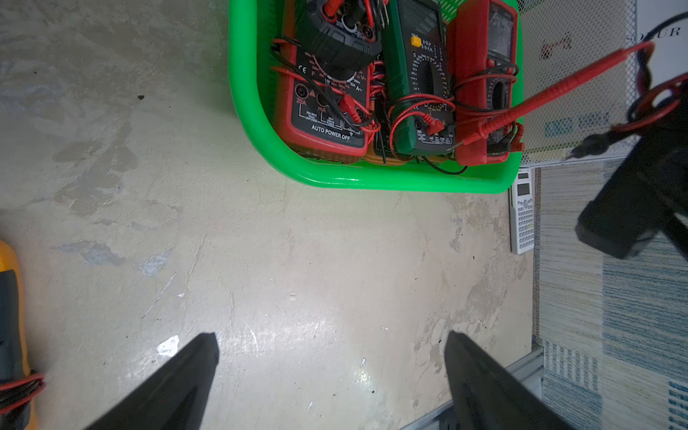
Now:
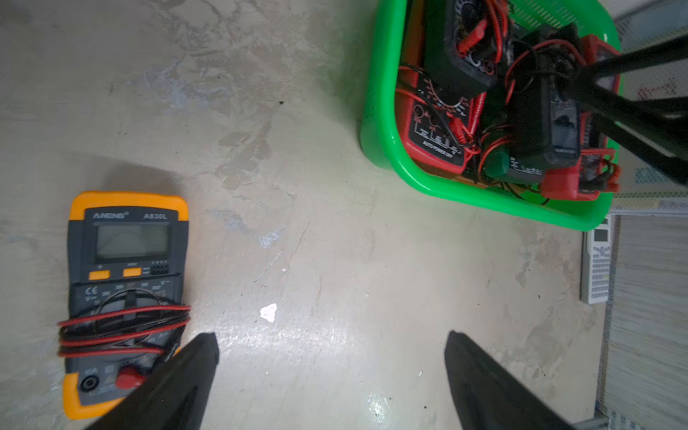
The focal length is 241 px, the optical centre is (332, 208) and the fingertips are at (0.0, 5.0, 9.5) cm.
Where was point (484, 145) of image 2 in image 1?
[392, 119]
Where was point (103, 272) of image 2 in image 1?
out of view
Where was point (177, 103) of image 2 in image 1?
out of view
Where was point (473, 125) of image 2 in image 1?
[369, 100]
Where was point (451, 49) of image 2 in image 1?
[315, 13]
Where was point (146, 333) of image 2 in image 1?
out of view
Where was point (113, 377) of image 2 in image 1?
out of view
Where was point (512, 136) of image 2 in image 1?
[417, 107]
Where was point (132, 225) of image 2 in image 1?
out of view
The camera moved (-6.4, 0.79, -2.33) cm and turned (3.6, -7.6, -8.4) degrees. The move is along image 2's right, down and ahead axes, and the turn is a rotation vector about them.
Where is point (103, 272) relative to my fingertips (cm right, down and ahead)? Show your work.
Match in image 1: out of view, so can't triangulate
Estimated depth ≈ 16.2 cm
Right of the camera ≈ -15.4 cm
Down from the camera ≈ 4.1 cm
Offset = (right, down, depth) - fingertips = (-15.4, 4.1, 16.2) - (0.0, 5.0, 9.5) = (-15.4, -0.9, 6.7) cm
Would closing now pinch that exact spot? no
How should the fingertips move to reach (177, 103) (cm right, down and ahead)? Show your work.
Match in image 1: out of view, so can't triangulate
Estimated depth ≈ 20.8 cm
Right of the camera ≈ -13.4 cm
Down from the camera ≈ -8.5 cm
Offset = (right, down, depth) - fingertips = (-13.4, -8.5, 20.8) - (0.0, 5.0, 9.5) = (-13.4, -13.5, 11.3) cm
Would closing now pinch that exact spot? no
